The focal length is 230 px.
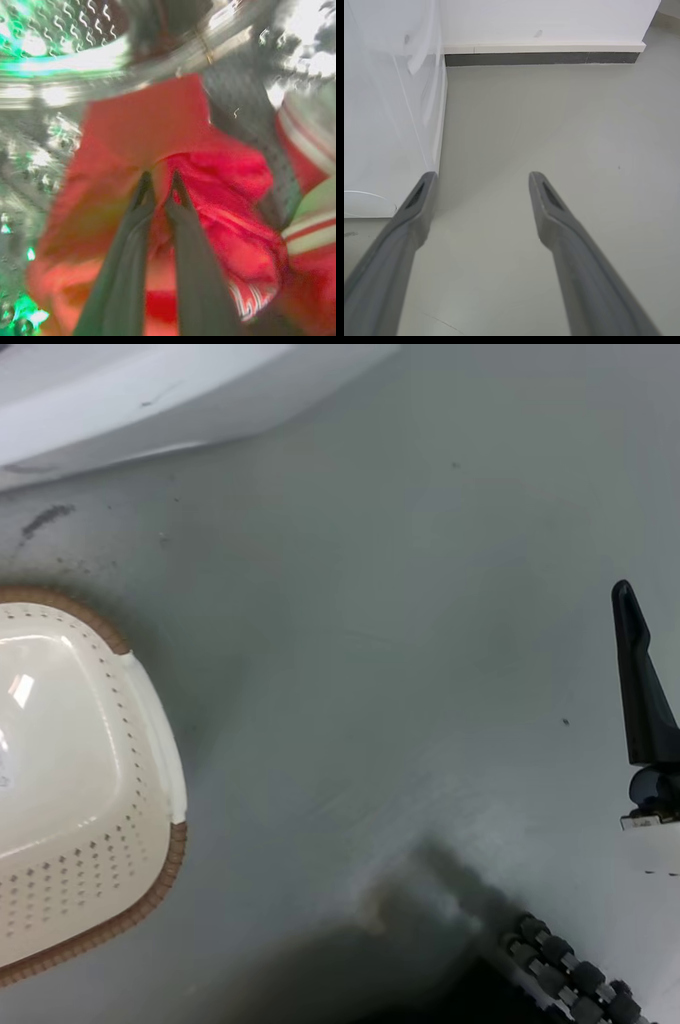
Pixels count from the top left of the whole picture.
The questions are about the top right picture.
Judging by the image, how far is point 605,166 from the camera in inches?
23.23

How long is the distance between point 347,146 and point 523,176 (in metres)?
0.376

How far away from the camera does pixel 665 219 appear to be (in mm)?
518

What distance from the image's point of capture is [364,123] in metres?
0.224

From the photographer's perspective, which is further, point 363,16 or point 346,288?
point 363,16

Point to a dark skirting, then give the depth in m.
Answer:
(541,58), 0.832 m

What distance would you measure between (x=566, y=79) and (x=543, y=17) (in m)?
0.204

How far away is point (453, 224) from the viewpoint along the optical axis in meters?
0.460

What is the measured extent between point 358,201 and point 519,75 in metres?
0.654

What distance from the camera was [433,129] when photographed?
0.449 metres

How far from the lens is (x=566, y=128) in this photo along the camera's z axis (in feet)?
2.175

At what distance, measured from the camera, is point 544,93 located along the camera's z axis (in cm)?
75.1

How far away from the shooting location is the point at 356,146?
0.817ft

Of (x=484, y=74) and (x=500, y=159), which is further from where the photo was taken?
(x=484, y=74)

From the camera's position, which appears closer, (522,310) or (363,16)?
(363,16)

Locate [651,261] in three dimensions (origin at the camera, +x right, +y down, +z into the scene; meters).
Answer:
(0.258, 0.175, 0.461)

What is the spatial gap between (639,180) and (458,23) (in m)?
0.682

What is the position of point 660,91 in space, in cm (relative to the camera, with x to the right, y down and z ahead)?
(47.9, -24.8, 80.3)
